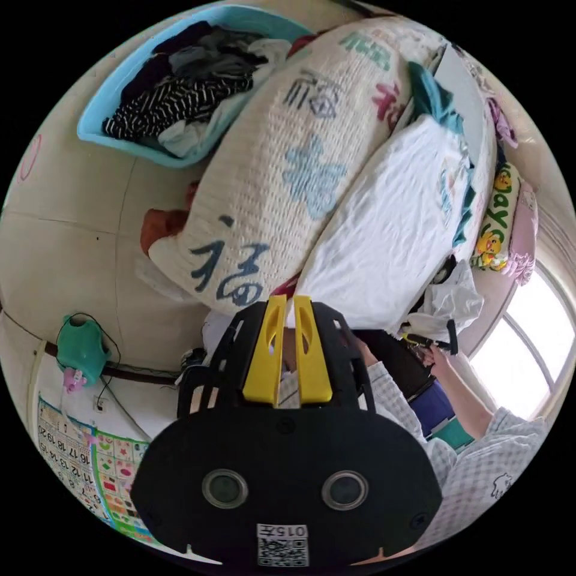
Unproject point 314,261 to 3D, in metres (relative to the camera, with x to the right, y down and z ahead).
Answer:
(0.031, -0.043, 0.221)

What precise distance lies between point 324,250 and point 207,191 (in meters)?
0.166

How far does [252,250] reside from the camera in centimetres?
18.2

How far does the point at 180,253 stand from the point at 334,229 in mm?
202

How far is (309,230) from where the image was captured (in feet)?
0.659

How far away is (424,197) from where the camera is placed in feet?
0.780

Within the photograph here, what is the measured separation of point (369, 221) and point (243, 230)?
0.175 metres

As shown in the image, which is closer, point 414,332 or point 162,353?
point 414,332

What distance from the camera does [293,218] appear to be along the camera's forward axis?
18.1 cm

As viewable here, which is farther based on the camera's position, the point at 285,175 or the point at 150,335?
the point at 150,335

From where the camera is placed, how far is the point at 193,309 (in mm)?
738

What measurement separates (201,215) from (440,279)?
2.768 feet

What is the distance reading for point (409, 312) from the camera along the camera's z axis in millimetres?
595

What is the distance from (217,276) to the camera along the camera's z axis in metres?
0.190

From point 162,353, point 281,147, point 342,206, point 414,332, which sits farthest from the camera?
point 162,353

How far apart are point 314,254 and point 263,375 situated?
0.587 feet

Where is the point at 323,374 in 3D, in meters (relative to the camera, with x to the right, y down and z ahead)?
(0.014, 0.035, 0.069)

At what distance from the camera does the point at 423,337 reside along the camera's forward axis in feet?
1.823

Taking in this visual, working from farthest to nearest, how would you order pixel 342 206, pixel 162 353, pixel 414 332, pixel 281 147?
pixel 162 353 > pixel 414 332 > pixel 342 206 > pixel 281 147

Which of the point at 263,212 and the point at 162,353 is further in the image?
the point at 162,353

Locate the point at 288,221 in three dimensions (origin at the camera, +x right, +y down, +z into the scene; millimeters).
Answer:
(-3, -81, 180)

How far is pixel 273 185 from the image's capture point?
15.4 cm

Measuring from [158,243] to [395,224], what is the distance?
0.398 m
